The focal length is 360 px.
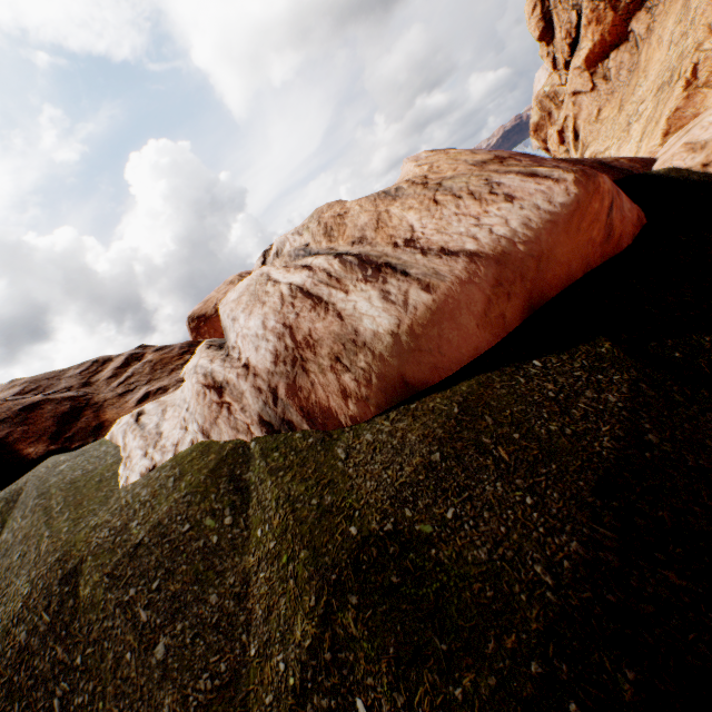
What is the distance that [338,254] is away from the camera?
5.19m

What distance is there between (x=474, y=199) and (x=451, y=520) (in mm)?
3945

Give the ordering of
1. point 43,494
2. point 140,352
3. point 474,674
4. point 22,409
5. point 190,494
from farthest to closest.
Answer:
point 140,352, point 22,409, point 43,494, point 190,494, point 474,674

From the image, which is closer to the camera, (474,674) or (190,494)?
(474,674)

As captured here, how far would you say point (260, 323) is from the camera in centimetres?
454

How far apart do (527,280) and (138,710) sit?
4989mm

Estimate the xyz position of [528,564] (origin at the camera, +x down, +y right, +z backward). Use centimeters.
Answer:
(139, 115, -238)

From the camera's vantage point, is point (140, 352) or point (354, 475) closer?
point (354, 475)

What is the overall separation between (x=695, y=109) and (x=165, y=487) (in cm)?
3569

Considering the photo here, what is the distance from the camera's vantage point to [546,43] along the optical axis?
32750 mm

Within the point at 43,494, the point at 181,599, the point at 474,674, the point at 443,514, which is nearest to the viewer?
the point at 474,674

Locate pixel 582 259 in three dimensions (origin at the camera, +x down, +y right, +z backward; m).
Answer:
(-1.13, 2.66, -4.19)

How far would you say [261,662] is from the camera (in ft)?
8.04

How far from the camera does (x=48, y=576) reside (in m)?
3.32

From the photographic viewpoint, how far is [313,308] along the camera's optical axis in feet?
14.4

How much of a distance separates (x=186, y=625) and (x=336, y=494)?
1.48 metres

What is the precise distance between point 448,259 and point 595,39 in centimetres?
3817

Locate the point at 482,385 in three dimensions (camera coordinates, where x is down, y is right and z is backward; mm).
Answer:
(285, 1219, -3438)

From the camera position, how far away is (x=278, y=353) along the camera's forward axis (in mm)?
4195

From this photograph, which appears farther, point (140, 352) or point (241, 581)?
point (140, 352)

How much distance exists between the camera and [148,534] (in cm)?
332

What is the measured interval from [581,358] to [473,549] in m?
2.09

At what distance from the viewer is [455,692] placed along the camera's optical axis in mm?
2035
